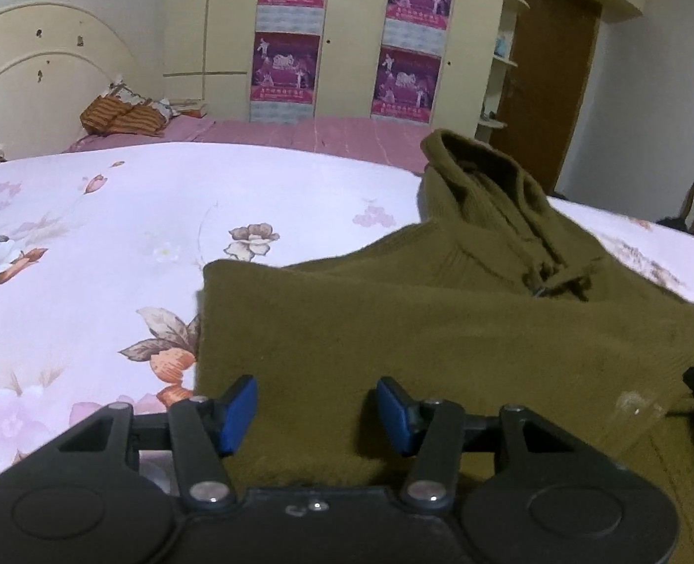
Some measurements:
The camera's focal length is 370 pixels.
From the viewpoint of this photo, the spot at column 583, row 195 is 2569 mm away.
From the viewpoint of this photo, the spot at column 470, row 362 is 170 mm away.
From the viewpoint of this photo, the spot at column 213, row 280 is 192 mm away.
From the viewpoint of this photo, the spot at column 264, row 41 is 1724 mm away.
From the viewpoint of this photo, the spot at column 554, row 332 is 194 mm away.
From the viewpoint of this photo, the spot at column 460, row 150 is 446 mm away.
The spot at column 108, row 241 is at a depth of 231 mm.
